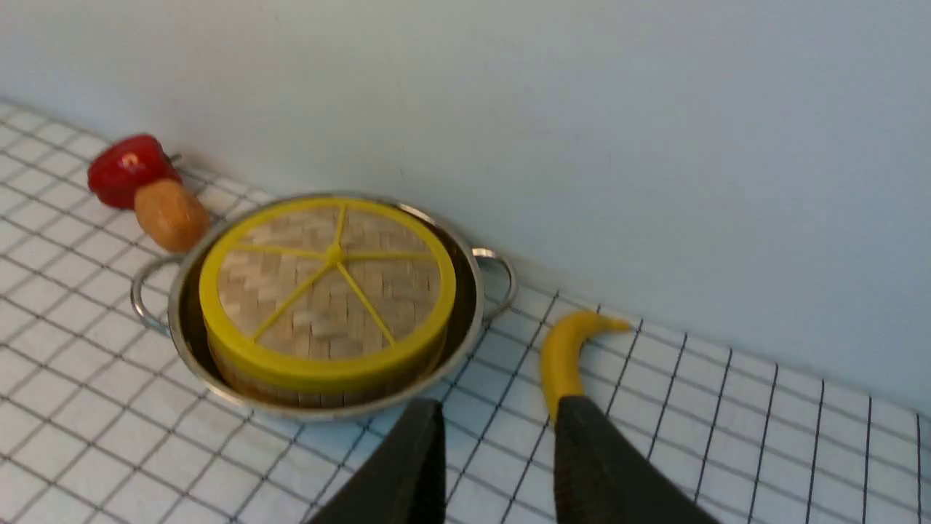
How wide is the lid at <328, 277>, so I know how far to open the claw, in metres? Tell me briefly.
From the image, the width of the lid at <328, 277> is estimated at 0.220 m.
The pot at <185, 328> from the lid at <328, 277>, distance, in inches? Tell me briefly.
A string stretched from the pot at <185, 328> to the lid at <328, 277> would measure 5.2 in.
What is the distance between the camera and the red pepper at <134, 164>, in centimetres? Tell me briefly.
From where the picture was taken, the red pepper at <134, 164> is about 71.1 cm away.
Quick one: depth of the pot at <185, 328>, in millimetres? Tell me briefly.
The pot at <185, 328> appears at a camera distance of 574 mm.
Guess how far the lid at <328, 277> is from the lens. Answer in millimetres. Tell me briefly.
The camera sees the lid at <328, 277> at a depth of 571 mm.
